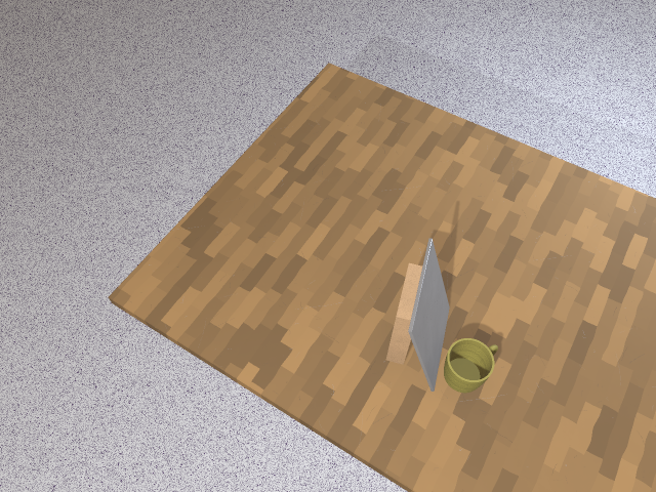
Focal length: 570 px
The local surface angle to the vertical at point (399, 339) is 0°.
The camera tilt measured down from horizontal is 57°.
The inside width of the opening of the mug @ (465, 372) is 7 centimeters.
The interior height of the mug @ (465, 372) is 7 centimeters.
